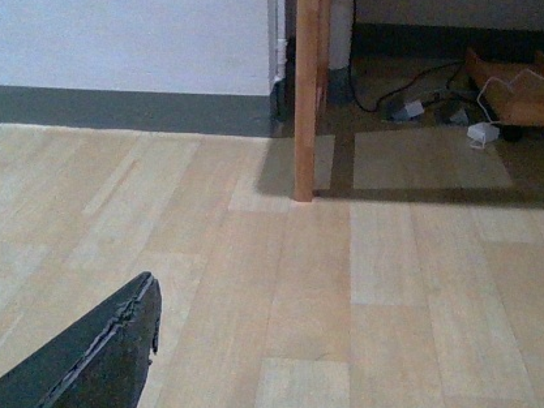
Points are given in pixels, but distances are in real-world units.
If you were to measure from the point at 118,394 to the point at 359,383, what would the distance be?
658mm

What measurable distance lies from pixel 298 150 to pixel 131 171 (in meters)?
0.41

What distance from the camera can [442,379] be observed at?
27.21 inches

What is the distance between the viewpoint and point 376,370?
2.327 ft

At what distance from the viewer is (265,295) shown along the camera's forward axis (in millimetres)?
845

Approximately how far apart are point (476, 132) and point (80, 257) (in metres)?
0.95

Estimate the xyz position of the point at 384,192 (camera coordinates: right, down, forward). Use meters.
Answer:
(0.239, -0.025, 1.092)

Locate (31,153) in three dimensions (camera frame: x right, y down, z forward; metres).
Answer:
(-0.554, -0.119, 1.255)

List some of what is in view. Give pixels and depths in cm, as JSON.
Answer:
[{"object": "floor", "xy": [424, 245], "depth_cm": 93.9}]

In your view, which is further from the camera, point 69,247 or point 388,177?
point 388,177

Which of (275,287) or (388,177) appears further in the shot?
(388,177)

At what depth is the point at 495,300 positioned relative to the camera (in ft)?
2.67

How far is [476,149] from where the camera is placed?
125.3 cm

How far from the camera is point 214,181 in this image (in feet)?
3.75

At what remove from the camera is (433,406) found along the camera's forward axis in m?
0.66

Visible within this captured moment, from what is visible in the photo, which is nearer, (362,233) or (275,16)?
(362,233)

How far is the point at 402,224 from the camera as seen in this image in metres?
1.00

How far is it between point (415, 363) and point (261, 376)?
0.700 feet
